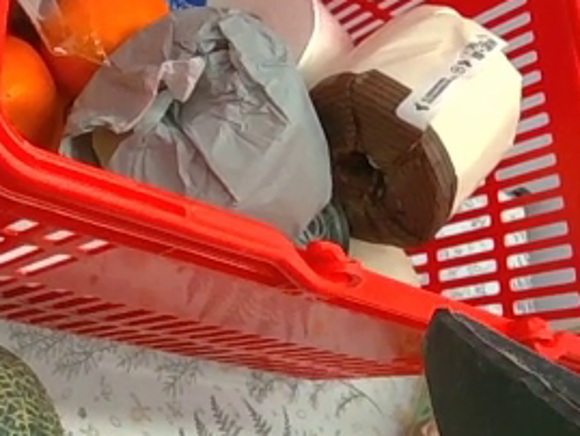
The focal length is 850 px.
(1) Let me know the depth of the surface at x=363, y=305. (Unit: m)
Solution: Roughly 0.330 m.
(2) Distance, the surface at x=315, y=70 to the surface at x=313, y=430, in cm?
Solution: approx 27.3 cm
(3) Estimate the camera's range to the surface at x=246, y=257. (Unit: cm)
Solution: I'd estimate 28.1 cm.
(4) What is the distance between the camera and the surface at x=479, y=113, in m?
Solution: 0.524 m or so.
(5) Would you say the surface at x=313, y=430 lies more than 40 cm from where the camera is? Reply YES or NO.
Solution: YES
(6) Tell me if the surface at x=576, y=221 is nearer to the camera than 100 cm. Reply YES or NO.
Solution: YES
